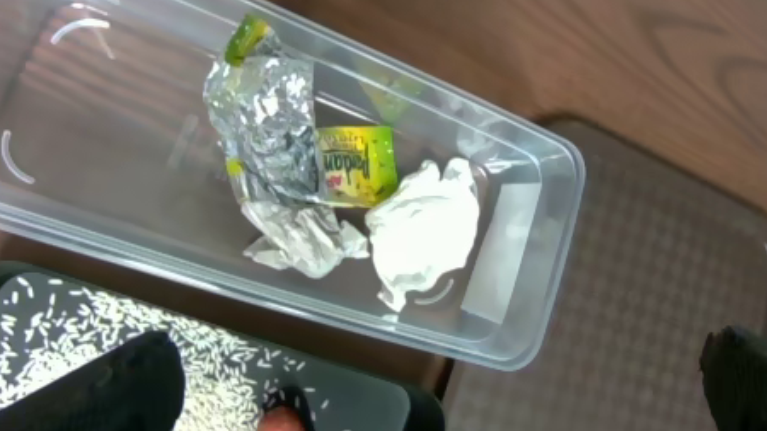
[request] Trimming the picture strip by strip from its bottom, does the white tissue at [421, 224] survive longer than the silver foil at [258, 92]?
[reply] No
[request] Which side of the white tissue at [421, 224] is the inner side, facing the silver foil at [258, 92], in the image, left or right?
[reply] Left
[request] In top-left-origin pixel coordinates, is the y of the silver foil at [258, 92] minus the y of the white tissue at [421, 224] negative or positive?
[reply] Negative
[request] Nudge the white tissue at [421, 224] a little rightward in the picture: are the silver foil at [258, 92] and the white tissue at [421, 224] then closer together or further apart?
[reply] Further apart
